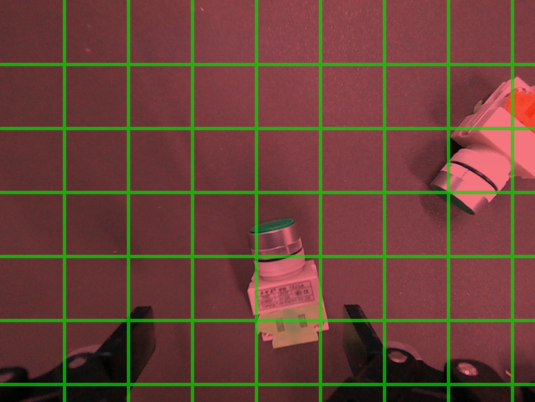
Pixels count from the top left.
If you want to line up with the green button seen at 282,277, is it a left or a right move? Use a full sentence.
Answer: To bring the tool in line with the green button seen at 282,277, nudge it right.
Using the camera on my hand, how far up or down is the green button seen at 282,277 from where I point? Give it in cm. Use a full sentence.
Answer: Measured in the wrist cam image, the green button seen at 282,277's vertical distance from the end effector's aim line is 2.5 centimeters up.
